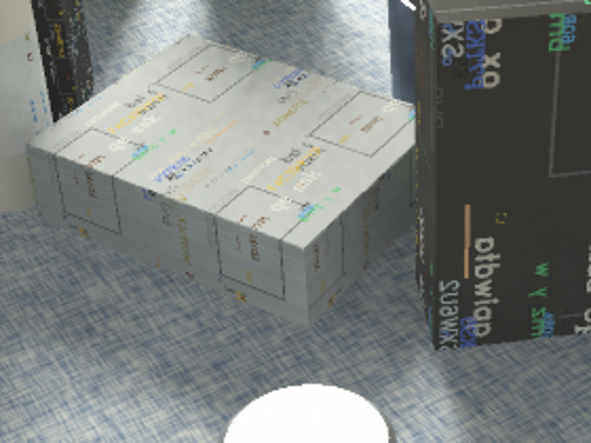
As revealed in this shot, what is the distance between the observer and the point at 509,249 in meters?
0.703

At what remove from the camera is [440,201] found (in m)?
0.679

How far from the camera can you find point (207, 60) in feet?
2.920

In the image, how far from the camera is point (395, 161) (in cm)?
78.7

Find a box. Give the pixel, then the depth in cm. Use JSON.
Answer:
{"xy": [235, 176], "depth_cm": 78.4}

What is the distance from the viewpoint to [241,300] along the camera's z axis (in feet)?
2.566

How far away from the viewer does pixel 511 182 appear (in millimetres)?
677
